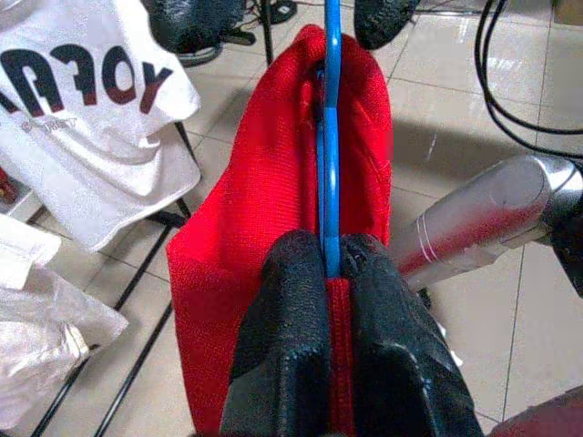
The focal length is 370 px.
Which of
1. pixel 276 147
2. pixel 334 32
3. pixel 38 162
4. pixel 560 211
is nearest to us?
pixel 334 32

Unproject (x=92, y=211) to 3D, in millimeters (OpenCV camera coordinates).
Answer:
(-404, -15, 739)

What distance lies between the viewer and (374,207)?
0.121 meters

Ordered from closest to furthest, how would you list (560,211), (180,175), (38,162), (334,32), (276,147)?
(334,32) < (276,147) < (560,211) < (38,162) < (180,175)

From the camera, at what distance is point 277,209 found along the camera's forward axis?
0.369 ft

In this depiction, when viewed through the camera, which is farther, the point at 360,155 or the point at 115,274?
the point at 115,274

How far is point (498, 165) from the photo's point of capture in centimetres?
38.5

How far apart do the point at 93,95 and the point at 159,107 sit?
4.29 inches

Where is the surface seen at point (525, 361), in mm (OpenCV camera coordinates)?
(528, 326, 839)

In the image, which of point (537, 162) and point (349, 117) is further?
point (537, 162)

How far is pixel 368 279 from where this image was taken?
2.88 inches

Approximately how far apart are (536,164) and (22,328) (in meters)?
0.590

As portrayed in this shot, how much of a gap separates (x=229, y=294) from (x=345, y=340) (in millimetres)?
53

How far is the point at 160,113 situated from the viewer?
68.4 cm

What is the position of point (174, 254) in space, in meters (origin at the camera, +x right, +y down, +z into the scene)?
(-0.041, 0.012, 0.126)

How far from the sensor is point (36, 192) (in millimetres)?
669

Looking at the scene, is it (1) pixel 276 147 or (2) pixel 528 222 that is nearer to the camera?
(1) pixel 276 147

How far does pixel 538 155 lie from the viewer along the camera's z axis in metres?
0.353

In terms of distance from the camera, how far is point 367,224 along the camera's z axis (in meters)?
0.123

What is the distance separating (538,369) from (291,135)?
0.977m

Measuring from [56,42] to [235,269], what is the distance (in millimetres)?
637

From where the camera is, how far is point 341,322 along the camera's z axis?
0.071 m

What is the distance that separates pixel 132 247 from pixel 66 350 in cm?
61.0
